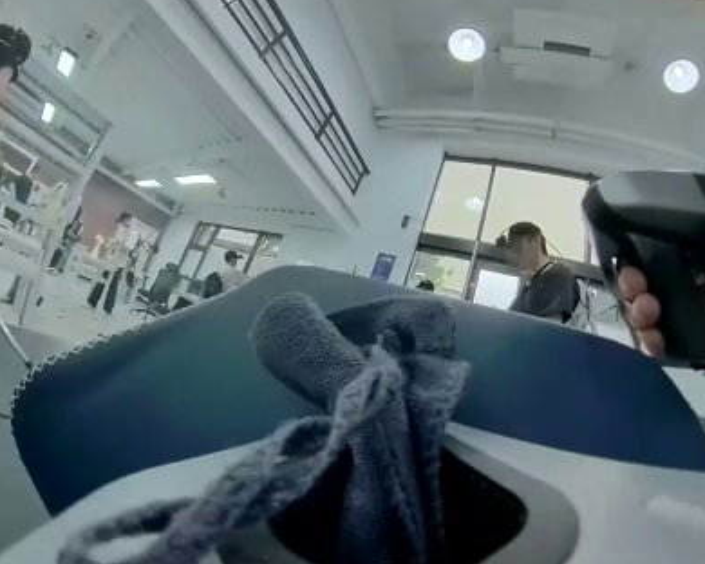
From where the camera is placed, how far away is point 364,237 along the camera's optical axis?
173.52 inches

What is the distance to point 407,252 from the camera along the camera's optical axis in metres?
4.07

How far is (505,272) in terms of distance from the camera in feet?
11.79

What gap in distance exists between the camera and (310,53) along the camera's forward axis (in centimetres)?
305.0

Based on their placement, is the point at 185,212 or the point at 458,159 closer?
the point at 458,159

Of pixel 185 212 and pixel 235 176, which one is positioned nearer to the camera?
pixel 235 176

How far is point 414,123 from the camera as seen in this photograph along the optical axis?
4433mm

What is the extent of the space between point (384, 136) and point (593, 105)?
3.77 metres

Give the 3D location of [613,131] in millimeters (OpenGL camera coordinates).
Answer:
(4100, 2553, -2875)

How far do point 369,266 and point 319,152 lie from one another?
5.862 feet

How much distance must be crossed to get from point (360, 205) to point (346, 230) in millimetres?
616

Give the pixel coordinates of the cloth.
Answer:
(367, 411)

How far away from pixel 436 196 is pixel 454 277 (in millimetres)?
1550

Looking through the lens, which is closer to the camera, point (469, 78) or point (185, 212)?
point (469, 78)

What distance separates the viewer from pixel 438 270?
13.213 ft

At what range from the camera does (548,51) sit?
8.312 ft

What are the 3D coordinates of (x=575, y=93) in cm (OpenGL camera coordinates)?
(331.7, 303.0, -287.6)

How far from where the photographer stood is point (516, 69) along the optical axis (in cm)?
308.6
